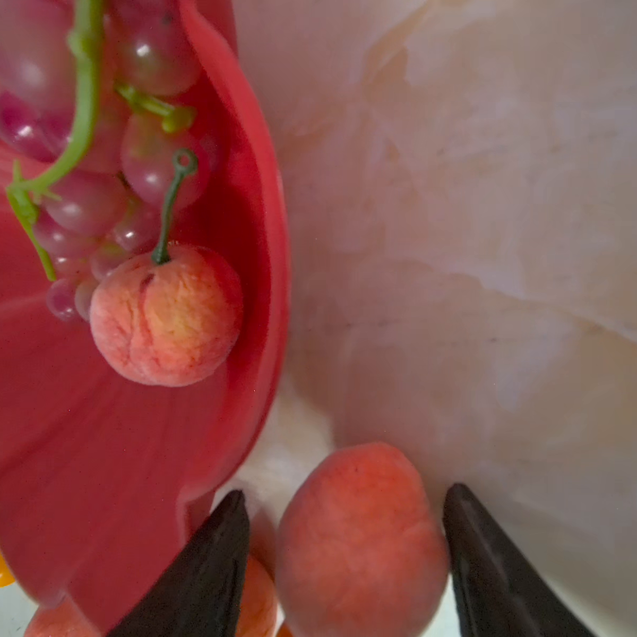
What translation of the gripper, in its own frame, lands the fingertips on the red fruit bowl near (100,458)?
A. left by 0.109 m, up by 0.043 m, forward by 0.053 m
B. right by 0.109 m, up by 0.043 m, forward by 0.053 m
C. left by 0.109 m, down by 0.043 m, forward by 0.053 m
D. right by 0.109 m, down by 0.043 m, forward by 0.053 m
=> C
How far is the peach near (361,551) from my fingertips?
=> 0.017 m.
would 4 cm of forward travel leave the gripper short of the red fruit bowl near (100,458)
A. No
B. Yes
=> B
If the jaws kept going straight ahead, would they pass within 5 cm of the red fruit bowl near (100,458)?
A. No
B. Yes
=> A
